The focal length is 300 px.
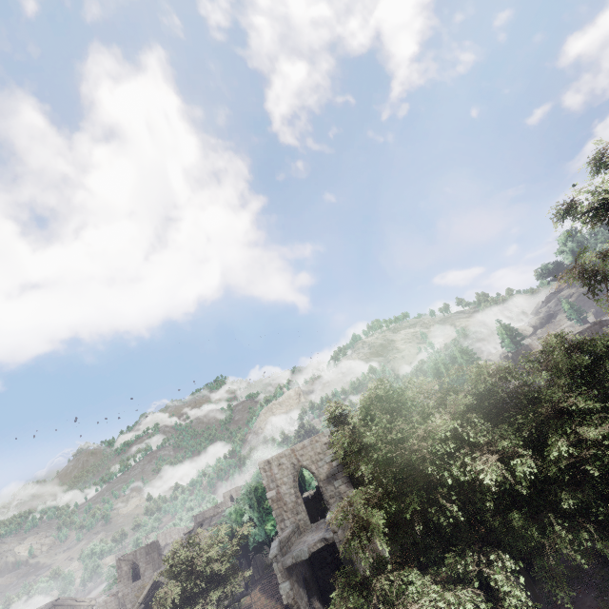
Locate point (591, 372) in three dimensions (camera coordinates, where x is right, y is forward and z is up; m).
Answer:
(9.05, 9.60, -2.15)

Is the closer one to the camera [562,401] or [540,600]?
[562,401]

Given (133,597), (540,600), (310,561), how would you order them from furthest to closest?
(133,597)
(310,561)
(540,600)

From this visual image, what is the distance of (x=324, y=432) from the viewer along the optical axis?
2342 cm

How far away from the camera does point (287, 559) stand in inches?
628

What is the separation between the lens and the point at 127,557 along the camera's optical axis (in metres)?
51.0

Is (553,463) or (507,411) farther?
(507,411)

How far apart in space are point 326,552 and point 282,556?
5.76 meters

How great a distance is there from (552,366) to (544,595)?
39.0 feet

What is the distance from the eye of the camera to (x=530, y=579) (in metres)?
9.53

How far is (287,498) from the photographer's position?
22.1m

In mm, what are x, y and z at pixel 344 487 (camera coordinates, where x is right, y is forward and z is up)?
(2876, 21656, -13028)

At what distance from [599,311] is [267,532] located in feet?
254

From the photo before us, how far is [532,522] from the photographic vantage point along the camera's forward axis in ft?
26.1

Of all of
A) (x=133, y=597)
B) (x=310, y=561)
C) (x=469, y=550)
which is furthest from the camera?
(x=133, y=597)

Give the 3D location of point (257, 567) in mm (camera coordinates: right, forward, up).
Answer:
(-6424, 41531, -35886)

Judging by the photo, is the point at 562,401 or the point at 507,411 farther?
the point at 507,411

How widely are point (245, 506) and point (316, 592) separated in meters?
12.9

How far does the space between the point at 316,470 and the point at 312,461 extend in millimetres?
682

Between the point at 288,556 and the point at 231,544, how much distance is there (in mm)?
8666

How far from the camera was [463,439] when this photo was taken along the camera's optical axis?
8625 mm

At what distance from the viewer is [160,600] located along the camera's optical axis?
1988 centimetres

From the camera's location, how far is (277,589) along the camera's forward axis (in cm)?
2645
